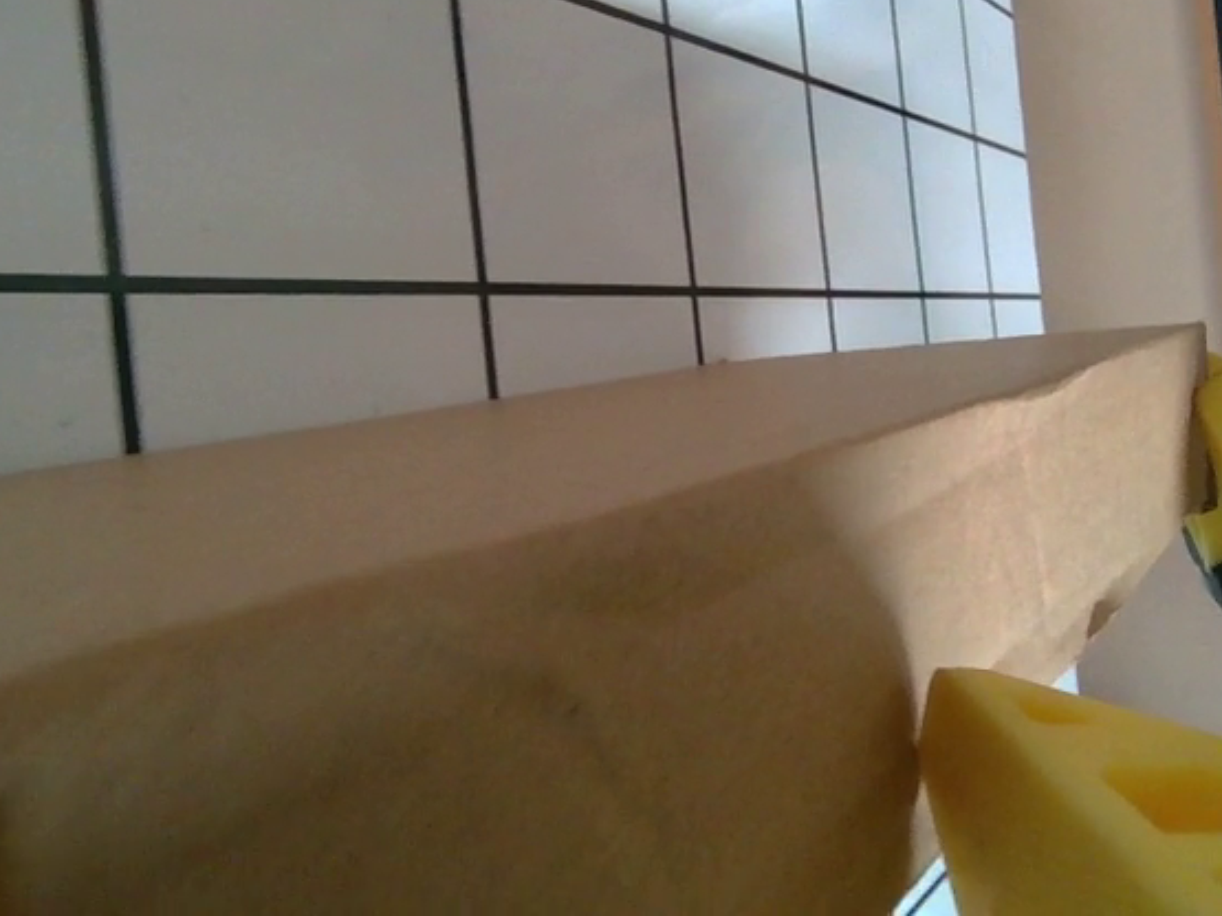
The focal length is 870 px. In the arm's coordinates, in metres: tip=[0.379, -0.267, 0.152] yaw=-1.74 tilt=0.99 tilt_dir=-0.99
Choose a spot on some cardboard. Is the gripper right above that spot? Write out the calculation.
Cardboard: at (577, 611)
Spot straight below the gripper: (627, 709)
Offset right in the picture ≈ -0.024 m
Offset up in the picture ≈ 0.013 m
Picture right, in the arm's axes = (cos(yaw), sin(yaw)) = (cos(-1.74), sin(-1.74)) = (-0.168, -0.986)
Picture up, in the arm's axes = (-sin(yaw), cos(yaw)) = (0.986, -0.168)
Move = offset right · picture right + offset up · picture up = -0.024 · (-0.168, -0.986) + 0.013 · (0.986, -0.168) = (0.017, 0.021) m
Goal = tip + move = (0.379, -0.267) + (0.017, 0.021) = (0.396, -0.246) m
Length of the move = √(0.017² + 0.021²) = 0.027 m
Lined up (within 0.02 m)? 0.027 ≥ 0.02, so no
